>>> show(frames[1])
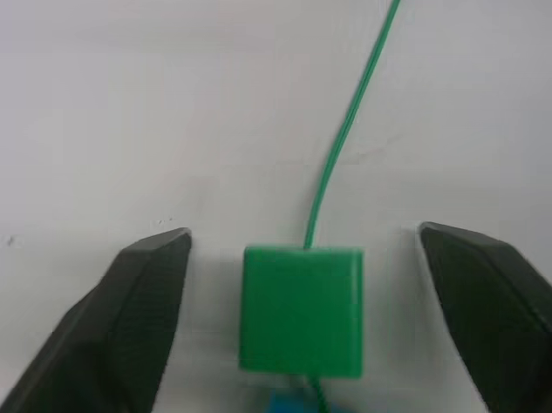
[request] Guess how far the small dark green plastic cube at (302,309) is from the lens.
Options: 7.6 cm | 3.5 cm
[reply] 7.6 cm
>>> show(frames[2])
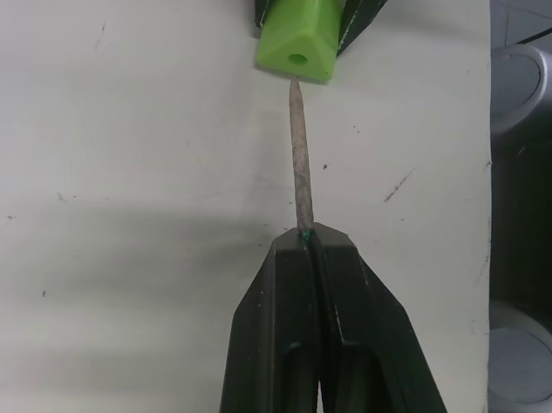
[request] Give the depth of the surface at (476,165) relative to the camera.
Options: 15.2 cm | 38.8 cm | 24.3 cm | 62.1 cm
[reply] 15.2 cm
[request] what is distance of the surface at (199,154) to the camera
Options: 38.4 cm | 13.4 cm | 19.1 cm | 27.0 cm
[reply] 13.4 cm
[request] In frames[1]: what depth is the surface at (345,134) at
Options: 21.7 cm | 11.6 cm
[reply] 11.6 cm
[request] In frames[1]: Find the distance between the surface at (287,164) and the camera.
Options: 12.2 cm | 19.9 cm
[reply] 12.2 cm
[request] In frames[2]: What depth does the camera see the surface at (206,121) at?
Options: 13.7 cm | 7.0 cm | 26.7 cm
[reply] 13.7 cm
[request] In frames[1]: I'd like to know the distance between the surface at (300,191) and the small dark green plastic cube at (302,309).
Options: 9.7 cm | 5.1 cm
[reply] 5.1 cm
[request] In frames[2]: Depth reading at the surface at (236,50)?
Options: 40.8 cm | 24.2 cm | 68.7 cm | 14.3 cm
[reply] 14.3 cm
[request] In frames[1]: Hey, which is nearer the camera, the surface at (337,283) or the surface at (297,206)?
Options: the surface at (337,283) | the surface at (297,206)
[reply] the surface at (337,283)
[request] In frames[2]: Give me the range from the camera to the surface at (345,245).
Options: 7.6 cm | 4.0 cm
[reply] 7.6 cm
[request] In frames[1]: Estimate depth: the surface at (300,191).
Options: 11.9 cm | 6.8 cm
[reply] 11.9 cm
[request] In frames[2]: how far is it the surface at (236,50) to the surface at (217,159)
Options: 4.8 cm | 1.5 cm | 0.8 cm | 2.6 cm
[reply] 4.8 cm
